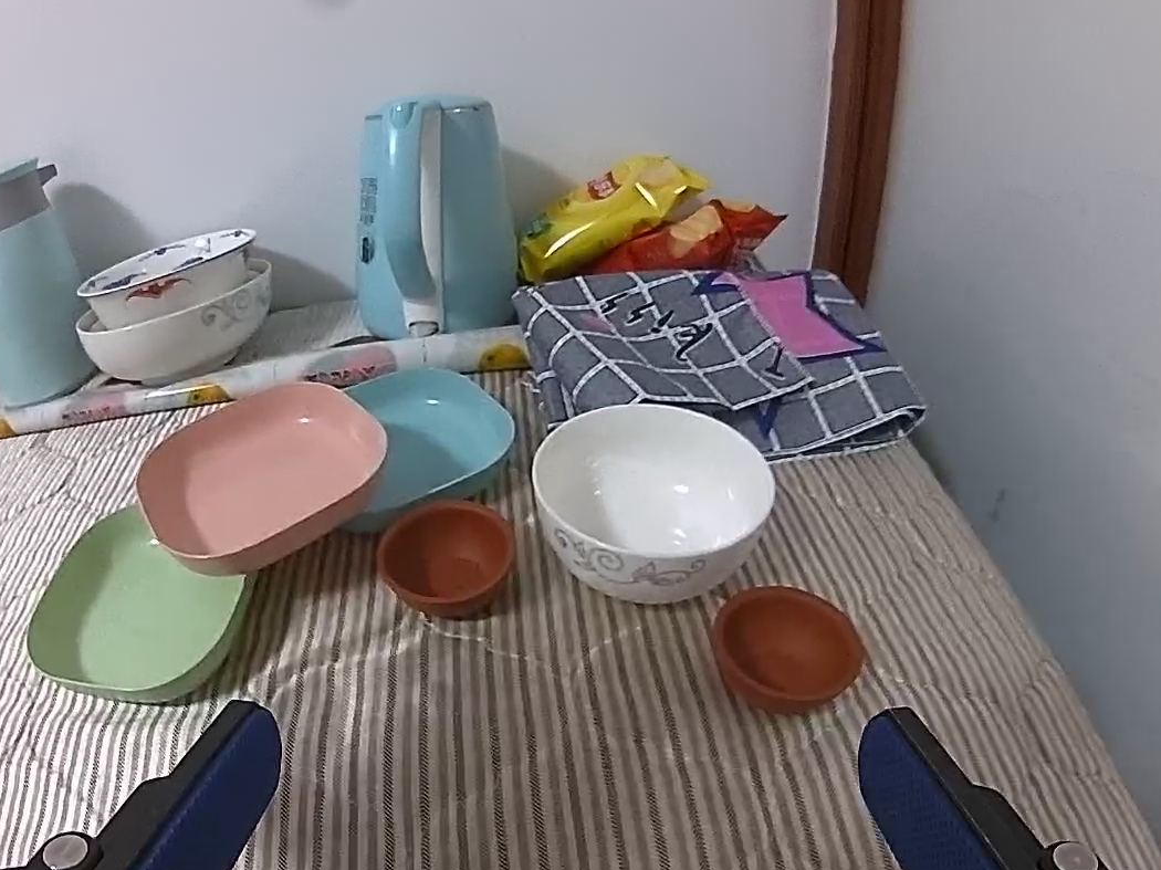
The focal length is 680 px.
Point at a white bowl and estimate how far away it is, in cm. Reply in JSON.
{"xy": [652, 495], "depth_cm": 38.2}
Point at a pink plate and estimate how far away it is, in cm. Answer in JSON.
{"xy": [290, 461], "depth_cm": 38.7}
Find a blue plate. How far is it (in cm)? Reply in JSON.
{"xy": [449, 436], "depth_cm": 45.3}
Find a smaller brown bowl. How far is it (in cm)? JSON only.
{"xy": [787, 650], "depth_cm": 31.5}
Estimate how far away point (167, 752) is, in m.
0.274
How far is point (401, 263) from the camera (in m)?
0.459
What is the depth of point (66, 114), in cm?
46.2
